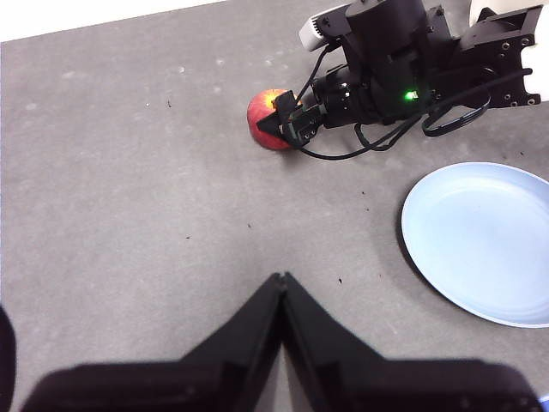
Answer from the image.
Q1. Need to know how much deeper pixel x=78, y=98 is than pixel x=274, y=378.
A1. 50.5 centimeters

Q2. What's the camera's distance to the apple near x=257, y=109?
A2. 48.6 centimeters

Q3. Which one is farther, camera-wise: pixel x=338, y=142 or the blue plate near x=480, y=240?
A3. pixel x=338, y=142

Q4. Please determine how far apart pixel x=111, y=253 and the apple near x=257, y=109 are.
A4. 24.2 centimeters

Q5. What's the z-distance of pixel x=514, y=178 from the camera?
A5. 45.6 centimeters

